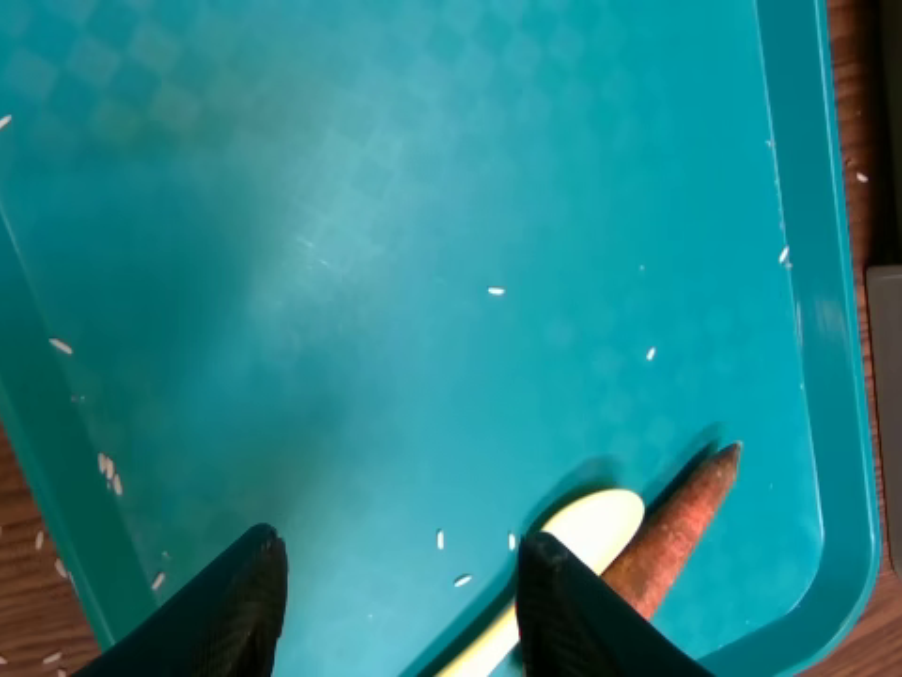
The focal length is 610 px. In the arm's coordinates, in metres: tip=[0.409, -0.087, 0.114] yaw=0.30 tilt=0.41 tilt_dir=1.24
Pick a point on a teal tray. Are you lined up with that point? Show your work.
Teal tray: at (391, 228)
Going straight down, the gripper lands at: (314, 396)
Error right in the image ≈ 0.026 m
Error up in the image ≈ 0.056 m
Image right, in the arm's axes = (cos(yaw), sin(yaw)) = (cos(0.30), sin(0.30)) = (0.955, 0.296)
Image up, in the arm's axes = (-sin(yaw), cos(yaw)) = (-0.296, 0.955)
Move = error right * image right + error up * image up = 0.026 * (0.955, 0.296) + 0.056 * (-0.296, 0.955) = (0.008, 0.061) m
Target = tip + move = (0.409, -0.087) + (0.008, 0.061) = (0.417, -0.026) m
Length of the move = sqrt(0.008^2 + 0.061^2) = 0.062 m
Lined up (within 0.02 m)? 0.062 >= 0.02, so no
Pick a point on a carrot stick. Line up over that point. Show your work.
Carrot stick: at (641, 574)
Going straight down, the gripper lands at: (314, 396)
Error right in the image ≈ 0.121 m
Error up in the image ≈ -0.072 m
Image right, in the arm's axes = (cos(yaw), sin(yaw)) = (cos(0.30), sin(0.30)) = (0.955, 0.296)
Image up, in the arm's axes = (-sin(yaw), cos(yaw)) = (-0.296, 0.955)
Move = error right * image right + error up * image up = 0.121 * (0.955, 0.296) + (-0.072) * (-0.296, 0.955) = (0.137, -0.033) m
Target = tip + move = (0.409, -0.087) + (0.137, -0.033) = (0.546, -0.120) m
Length of the move = sqrt(0.137^2 + (-0.033)^2) = 0.141 m
Lined up before the move (within 0.02 m)? 0.141 >= 0.02, so no
